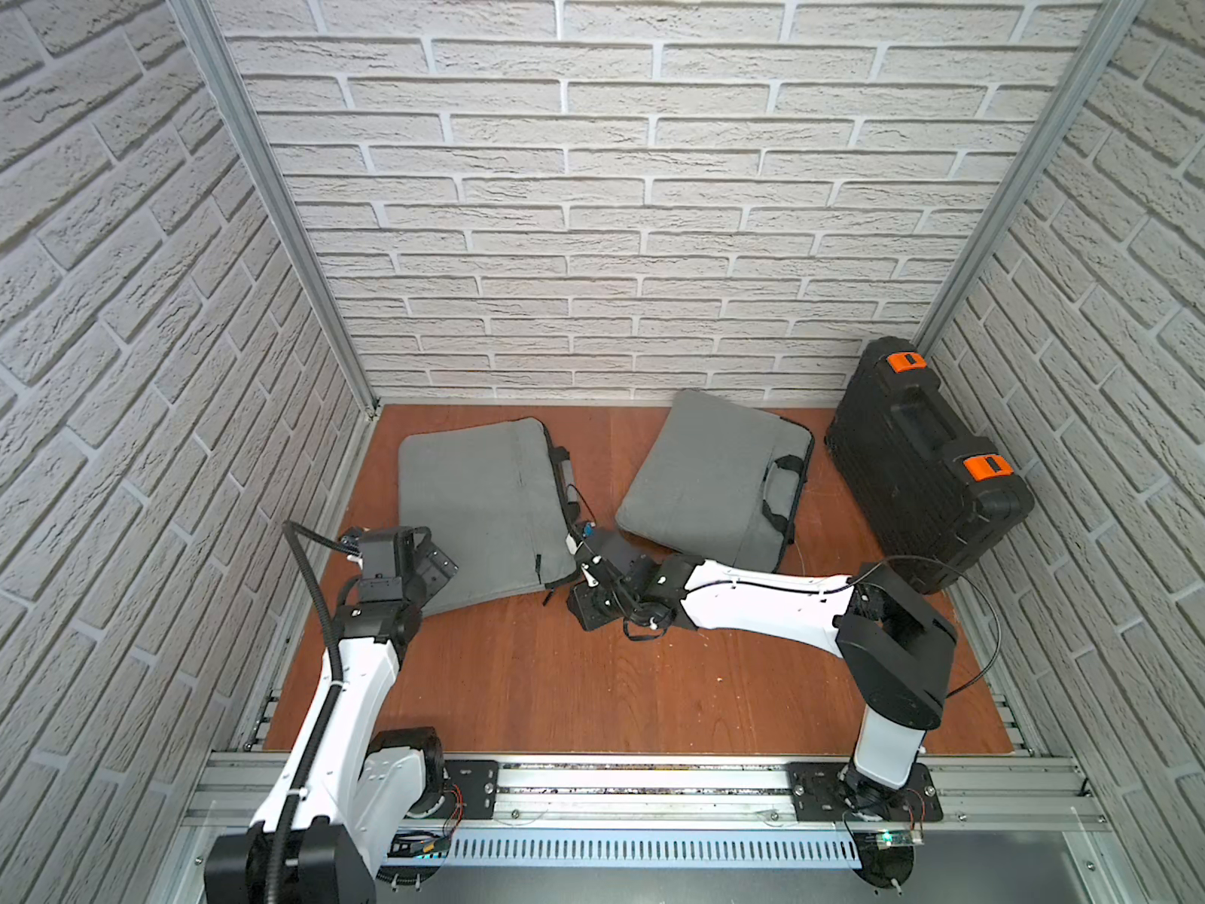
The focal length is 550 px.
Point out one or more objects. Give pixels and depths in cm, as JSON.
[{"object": "aluminium base rail", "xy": [681, 792], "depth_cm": 76.7}, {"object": "black tool case orange latches", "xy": [925, 485], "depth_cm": 85.5}]
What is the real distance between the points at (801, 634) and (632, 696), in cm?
40.6
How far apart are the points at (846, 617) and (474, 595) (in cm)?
60.9
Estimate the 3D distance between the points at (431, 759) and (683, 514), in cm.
56.0
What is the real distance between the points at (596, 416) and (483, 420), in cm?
24.9
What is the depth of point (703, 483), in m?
1.042
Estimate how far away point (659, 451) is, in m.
1.104
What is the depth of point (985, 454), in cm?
77.5
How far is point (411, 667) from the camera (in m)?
0.865
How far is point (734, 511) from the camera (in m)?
1.004
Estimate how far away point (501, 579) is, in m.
0.923
